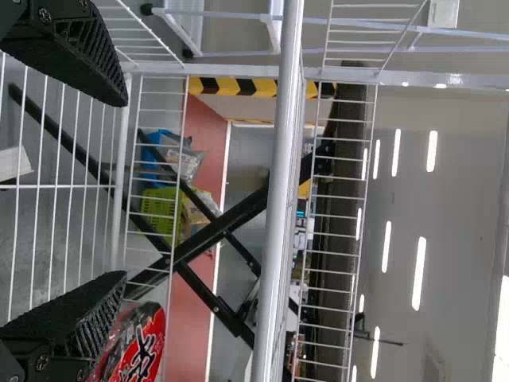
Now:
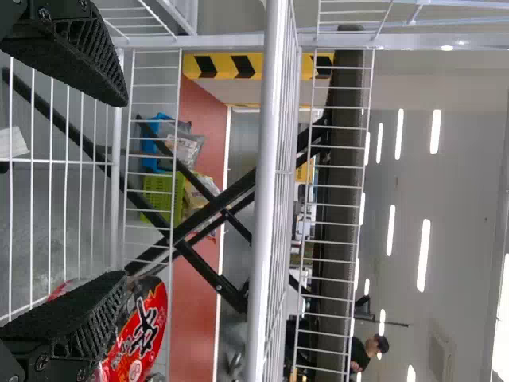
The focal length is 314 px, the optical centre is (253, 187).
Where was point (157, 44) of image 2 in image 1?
[162, 74]
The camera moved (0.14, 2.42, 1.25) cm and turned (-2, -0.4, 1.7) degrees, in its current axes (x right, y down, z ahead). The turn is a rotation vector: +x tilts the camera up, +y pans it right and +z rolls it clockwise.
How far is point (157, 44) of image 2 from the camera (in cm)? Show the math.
In image 1: (162, 74)
Lens distortion: small
With the camera's turn undone = (162, 74) rotated by (2, 0.4, -1.7) degrees = (160, 64)
Disparity in y = 64 - 44 = 20 px
Pixels from centre = 64 - 187 = -123 px
Depth = (focal length * move down - pixels from centre * move ahead) / disparity = (314 * 2.42 - (-123) * 1.25) / 20 = (759.88 - (-153.75)) / 20 = 913.63 / 20 = 45.7 cm
